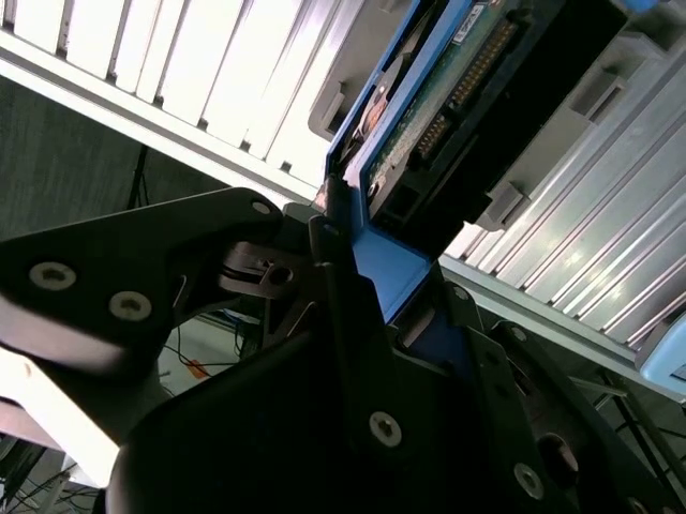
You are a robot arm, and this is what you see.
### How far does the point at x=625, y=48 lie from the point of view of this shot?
0.312 metres or so.

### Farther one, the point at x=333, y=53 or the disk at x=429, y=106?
Farther: the point at x=333, y=53

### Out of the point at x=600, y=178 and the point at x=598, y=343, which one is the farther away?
It would be the point at x=598, y=343.

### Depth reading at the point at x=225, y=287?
0.105 metres, roughly.

